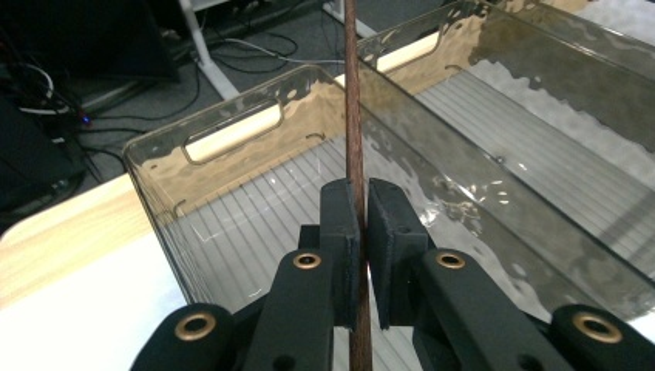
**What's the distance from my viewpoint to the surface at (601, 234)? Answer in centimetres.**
25.3

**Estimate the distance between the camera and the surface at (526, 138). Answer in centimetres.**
31.2

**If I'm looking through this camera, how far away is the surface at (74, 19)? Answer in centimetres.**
115.9

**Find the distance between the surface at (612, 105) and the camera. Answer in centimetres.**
28.6

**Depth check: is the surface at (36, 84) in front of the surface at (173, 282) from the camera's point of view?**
No.

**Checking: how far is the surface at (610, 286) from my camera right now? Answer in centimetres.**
17.2

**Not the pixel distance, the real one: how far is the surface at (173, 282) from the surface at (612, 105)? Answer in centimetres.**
38.7

